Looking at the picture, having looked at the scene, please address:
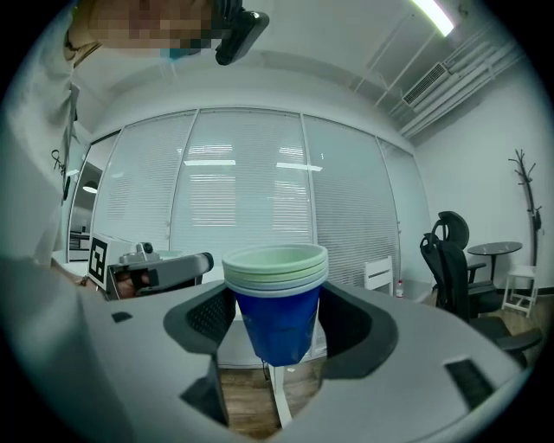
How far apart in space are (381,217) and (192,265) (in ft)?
5.03

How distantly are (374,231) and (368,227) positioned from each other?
0.09 m

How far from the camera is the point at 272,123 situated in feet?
3.70

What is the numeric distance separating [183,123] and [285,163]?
1.12 m

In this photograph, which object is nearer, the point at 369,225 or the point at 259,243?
the point at 259,243

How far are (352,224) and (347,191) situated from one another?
11.92 inches

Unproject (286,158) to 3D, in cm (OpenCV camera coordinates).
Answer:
(9.1, -49.8, 106.8)

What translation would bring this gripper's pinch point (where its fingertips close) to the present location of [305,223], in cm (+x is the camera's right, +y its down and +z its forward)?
(22.7, 0.1, 87.8)

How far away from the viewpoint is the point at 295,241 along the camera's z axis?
946 mm

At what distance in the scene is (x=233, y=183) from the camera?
95.4cm

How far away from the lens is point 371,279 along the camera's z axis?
0.88m

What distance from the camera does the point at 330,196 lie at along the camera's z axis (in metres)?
1.05

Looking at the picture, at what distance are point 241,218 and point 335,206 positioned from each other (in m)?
0.77

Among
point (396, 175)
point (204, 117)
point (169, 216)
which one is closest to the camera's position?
point (169, 216)

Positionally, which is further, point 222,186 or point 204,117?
point 204,117

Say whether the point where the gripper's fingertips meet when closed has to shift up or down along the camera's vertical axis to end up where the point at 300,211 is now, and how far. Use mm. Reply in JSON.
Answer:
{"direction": "up", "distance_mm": 93}

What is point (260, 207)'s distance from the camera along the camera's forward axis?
0.95m

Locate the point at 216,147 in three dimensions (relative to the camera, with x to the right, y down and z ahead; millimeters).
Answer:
(-509, -593, 990)

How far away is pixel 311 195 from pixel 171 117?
65.78 inches

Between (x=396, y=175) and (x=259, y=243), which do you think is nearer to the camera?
(x=259, y=243)

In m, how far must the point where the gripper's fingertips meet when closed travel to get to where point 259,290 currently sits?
0.05

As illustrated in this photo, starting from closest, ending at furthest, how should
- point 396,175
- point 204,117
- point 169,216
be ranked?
point 169,216 < point 204,117 < point 396,175

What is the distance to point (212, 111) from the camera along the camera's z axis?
1.05 metres

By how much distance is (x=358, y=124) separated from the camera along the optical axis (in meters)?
1.36

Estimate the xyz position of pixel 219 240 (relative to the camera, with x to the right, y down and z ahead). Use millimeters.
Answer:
(-397, 164, 864)

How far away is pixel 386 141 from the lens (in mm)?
1424

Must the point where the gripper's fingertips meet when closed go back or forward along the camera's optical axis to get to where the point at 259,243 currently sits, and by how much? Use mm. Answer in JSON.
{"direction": "forward", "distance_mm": 797}
